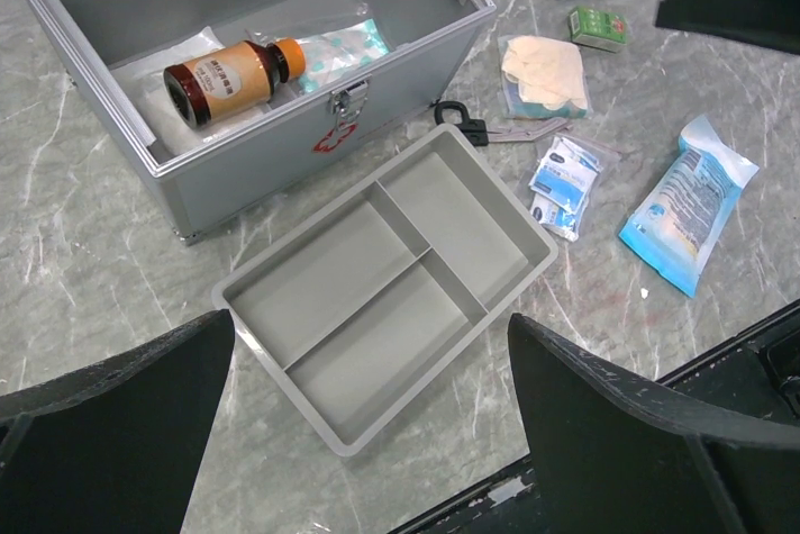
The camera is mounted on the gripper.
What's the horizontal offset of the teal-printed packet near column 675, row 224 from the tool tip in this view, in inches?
right: 11.1

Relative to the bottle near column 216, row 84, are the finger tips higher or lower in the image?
Lower.

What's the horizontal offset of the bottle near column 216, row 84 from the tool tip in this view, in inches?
left: 4.5

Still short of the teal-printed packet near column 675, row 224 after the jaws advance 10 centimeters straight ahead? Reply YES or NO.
YES.

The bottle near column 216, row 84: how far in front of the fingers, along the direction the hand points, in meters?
0.224

